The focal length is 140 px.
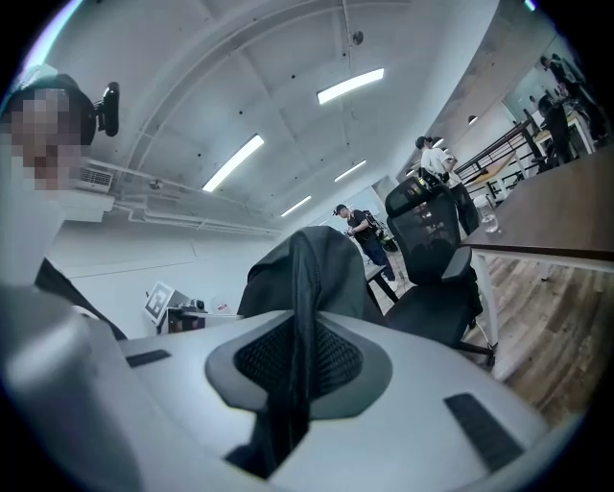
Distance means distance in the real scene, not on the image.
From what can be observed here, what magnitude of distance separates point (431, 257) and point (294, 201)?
203.29 inches

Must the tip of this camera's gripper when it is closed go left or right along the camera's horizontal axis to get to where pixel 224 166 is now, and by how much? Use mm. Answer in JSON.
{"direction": "left", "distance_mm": 1187}

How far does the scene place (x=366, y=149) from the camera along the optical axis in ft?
14.704

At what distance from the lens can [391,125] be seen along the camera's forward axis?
3.112m

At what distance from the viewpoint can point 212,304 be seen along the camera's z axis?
2455 mm

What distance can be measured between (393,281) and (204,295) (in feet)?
11.286

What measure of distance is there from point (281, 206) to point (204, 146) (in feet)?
11.762

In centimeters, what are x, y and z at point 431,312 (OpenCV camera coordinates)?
(69.2, 38.8, 61.0)

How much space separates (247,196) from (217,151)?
2065 millimetres

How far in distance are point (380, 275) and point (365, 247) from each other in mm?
1391

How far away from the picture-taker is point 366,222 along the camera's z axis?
2.168 metres

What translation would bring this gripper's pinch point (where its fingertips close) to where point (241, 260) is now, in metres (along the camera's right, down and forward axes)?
(-1.825, 0.455, 3.759)

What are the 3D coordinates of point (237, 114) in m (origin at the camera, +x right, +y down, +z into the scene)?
(-1.182, -2.197, 1.866)

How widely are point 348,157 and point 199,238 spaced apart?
5285mm

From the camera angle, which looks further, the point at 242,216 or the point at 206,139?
the point at 242,216

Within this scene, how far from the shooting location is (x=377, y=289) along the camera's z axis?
2.309m

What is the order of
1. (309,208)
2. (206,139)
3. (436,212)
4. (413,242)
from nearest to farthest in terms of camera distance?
(436,212) → (413,242) → (206,139) → (309,208)

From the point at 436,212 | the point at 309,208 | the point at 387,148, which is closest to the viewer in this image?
the point at 436,212

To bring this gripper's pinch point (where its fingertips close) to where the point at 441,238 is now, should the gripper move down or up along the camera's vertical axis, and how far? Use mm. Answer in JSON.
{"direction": "up", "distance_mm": 77}

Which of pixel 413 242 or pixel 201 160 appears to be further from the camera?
pixel 201 160

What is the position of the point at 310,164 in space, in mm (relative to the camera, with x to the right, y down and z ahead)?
(133, -2601, 4491)

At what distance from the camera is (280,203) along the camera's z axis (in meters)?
5.445

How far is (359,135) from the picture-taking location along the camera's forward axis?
3913mm

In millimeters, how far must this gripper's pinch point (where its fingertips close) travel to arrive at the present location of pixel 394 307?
1049

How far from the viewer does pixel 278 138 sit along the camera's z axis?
2907mm

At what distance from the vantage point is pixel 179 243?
7.930 ft
